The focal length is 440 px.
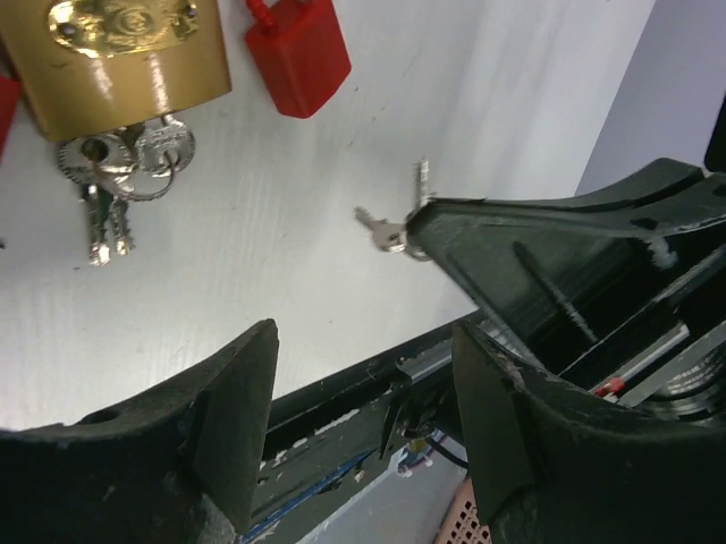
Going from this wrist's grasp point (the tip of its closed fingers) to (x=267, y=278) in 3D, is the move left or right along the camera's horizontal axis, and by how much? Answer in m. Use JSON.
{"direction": "left", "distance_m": 0.046}

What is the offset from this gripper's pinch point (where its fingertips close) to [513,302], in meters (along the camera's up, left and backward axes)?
(0.008, -0.055, -0.014)

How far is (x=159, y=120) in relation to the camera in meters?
0.133

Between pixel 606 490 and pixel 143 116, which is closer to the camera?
pixel 606 490

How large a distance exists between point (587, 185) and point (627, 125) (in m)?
0.091

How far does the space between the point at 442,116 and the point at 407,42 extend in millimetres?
60

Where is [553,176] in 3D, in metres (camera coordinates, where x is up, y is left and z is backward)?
(0.104, -0.200, -0.482)

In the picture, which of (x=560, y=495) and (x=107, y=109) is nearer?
(x=560, y=495)

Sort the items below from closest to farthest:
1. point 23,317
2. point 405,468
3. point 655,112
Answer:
point 23,317, point 405,468, point 655,112

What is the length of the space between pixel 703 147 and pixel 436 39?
489 mm

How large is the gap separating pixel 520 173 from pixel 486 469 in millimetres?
347

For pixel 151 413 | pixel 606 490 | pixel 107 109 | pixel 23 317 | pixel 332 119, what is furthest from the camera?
pixel 332 119

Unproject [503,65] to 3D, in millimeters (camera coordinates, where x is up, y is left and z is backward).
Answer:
(140, -90, -298)

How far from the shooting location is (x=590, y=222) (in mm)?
153

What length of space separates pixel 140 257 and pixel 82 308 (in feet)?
0.081

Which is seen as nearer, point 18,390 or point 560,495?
point 560,495

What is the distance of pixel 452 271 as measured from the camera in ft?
0.504

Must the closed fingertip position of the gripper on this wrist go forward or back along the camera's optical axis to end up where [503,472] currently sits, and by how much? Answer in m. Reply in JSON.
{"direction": "back", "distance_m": 0.059}

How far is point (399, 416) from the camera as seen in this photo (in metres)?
0.392

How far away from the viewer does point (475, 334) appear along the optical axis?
12.7cm

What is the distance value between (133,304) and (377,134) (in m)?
0.139

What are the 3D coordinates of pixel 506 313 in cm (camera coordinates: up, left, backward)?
(-1.6, -5.1, -16.4)

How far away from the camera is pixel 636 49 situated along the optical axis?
573 millimetres

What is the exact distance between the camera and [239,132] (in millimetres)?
166

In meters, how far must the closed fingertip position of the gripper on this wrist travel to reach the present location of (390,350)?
0.211

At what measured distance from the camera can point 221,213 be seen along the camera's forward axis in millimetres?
175

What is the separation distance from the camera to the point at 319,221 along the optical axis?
0.723 feet
